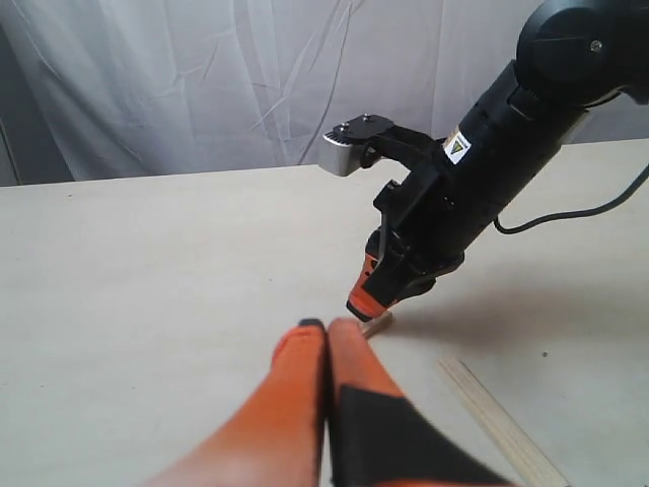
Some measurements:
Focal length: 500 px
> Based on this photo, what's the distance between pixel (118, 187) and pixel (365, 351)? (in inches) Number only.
24.2
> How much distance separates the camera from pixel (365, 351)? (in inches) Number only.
3.9
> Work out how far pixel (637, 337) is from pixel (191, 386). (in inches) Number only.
14.0
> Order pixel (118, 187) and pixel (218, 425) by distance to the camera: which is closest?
pixel (218, 425)
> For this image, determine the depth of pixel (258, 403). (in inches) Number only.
3.1
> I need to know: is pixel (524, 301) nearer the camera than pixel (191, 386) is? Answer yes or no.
No
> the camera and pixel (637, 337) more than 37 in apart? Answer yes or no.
No
